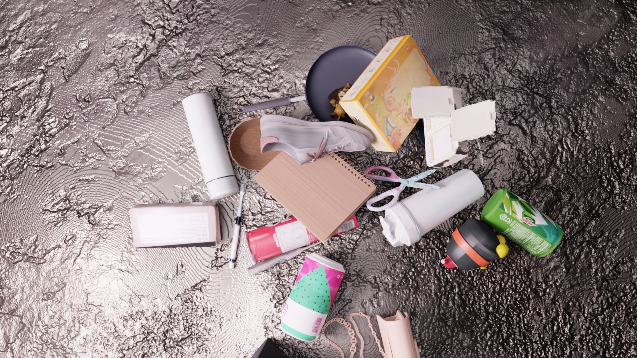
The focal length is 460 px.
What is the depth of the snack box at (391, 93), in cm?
95.1
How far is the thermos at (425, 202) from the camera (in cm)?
96.0
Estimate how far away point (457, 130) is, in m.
0.79
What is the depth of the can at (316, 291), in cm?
94.2
